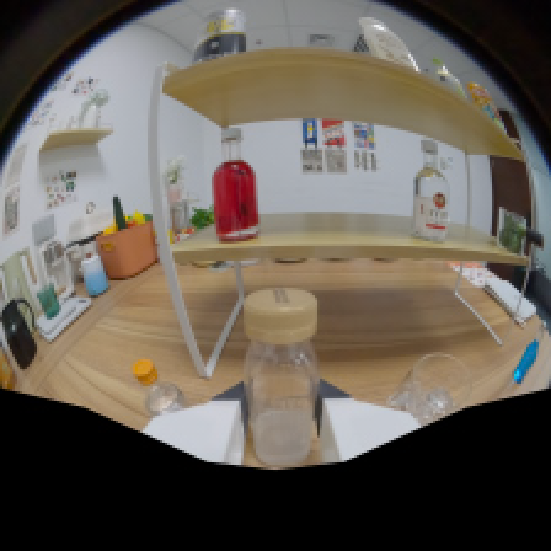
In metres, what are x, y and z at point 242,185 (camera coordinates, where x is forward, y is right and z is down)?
(0.159, -0.027, -0.073)

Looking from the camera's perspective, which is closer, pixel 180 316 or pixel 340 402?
pixel 340 402

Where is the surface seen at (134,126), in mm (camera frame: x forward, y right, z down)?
(779, -819, -872)

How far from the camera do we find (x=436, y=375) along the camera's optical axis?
13.6cm

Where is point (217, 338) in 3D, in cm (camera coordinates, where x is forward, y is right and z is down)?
(30.5, -8.7, 9.2)

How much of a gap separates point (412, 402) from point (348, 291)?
0.32 metres

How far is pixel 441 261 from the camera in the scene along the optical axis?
1.788 feet

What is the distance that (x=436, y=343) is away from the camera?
242mm

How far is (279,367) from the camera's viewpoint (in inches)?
3.52

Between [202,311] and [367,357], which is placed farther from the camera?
[202,311]

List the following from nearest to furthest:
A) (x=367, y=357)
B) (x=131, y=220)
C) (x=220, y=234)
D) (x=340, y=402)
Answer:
(x=340, y=402) → (x=220, y=234) → (x=367, y=357) → (x=131, y=220)

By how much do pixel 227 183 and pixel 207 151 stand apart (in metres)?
2.07

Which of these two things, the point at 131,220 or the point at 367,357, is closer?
the point at 367,357

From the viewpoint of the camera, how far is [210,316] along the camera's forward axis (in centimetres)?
36.3

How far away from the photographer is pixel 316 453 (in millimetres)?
138

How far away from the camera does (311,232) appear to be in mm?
191

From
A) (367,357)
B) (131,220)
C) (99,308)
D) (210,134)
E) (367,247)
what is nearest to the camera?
(367,247)

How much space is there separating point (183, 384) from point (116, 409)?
0.10 metres

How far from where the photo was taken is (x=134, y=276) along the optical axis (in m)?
0.57

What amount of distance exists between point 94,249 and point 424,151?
2.749 feet

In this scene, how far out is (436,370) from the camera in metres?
0.14

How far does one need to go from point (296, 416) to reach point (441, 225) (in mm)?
191

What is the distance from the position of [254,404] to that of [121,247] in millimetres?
621
